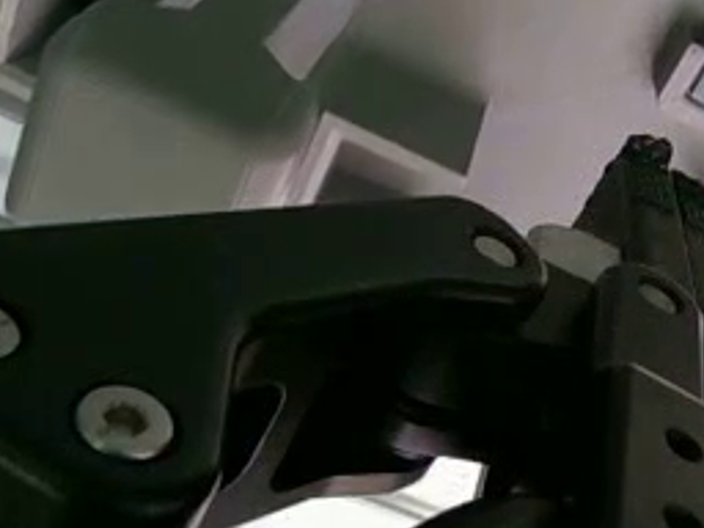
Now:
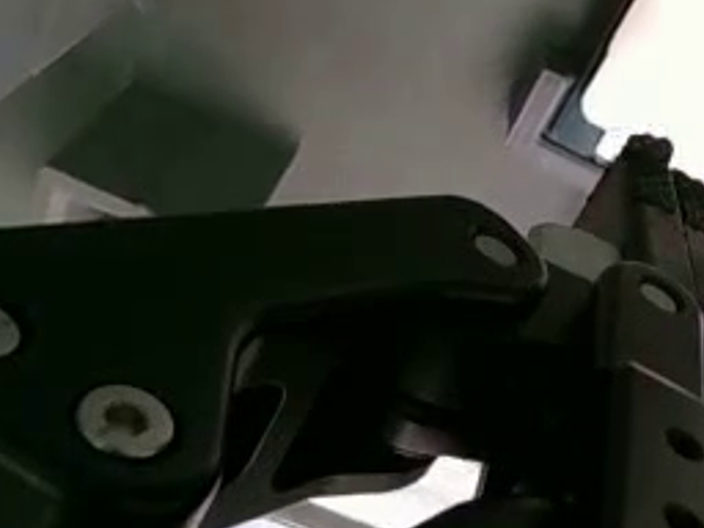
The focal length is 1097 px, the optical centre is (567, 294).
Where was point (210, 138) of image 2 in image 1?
[424, 96]
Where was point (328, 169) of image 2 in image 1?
[508, 122]
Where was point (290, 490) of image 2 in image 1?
on the gripper
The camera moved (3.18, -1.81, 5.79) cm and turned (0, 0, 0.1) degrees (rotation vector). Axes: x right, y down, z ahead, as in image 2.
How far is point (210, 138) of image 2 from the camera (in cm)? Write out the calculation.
In image 1: (424, 96)
Lens distortion: small
Without the rotation = (424, 96) rotated by (0, 0, -0.1) degrees = (424, 96)
Parallax in x = 424 - 210 = 214 px
Pixels from centre = 424 - 567 = -143 px
Depth = (focal length · move right - pixels from centre · move ahead) / parallax = (1097 · 3.18 - (-143) · 5.79) / 214 = (3488.46 - (-827.97)) / 214 = 4316.43 / 214 = 20.2 cm
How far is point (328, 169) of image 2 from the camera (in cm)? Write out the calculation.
In image 1: (508, 122)
Lens distortion: small
Without the rotation = (508, 122) rotated by (0, 0, -0.1) degrees = (508, 122)
Parallax in x = 508 - 328 = 180 px
Pixels from centre = 508 - 567 = -59 px
Depth = (focal length · move right - pixels from centre · move ahead) / parallax = (1097 · 3.18 - (-59) · 5.79) / 180 = (3488.46 - (-341.61)) / 180 = 3830.07 / 180 = 21.3 cm
